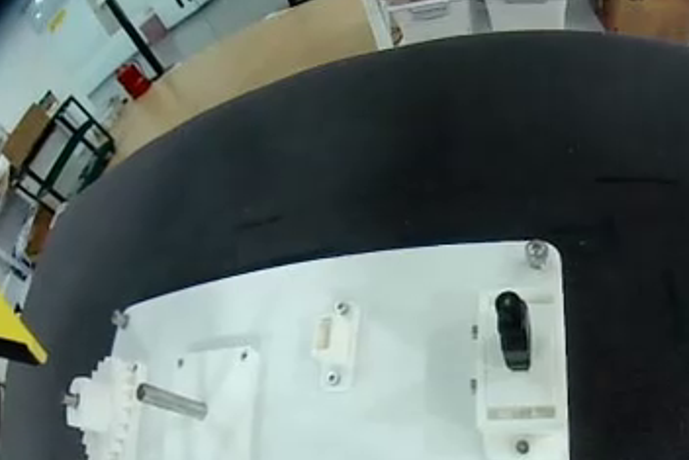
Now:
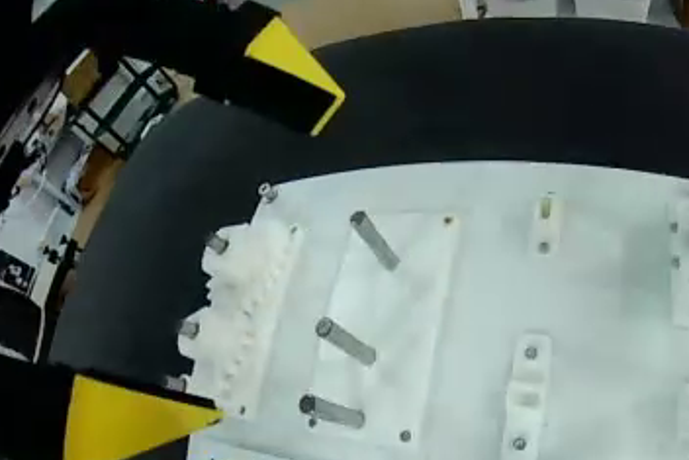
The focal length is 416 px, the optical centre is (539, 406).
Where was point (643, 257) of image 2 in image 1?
[447, 373]
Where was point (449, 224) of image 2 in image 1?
[246, 359]
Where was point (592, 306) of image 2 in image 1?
[388, 448]
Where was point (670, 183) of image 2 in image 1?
[497, 254]
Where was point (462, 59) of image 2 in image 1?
[295, 126]
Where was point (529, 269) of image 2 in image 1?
[325, 406]
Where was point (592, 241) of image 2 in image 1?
[388, 361]
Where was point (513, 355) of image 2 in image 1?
out of view
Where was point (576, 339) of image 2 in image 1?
out of view
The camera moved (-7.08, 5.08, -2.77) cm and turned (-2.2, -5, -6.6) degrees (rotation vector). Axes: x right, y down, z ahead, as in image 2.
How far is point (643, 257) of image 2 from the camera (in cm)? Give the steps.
In image 1: (447, 373)
Lens distortion: too large to triangulate
Estimated depth ≈ 19.1 cm
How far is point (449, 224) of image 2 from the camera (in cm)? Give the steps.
In image 1: (246, 359)
Lens distortion: too large to triangulate
Estimated depth ≈ 19.4 cm
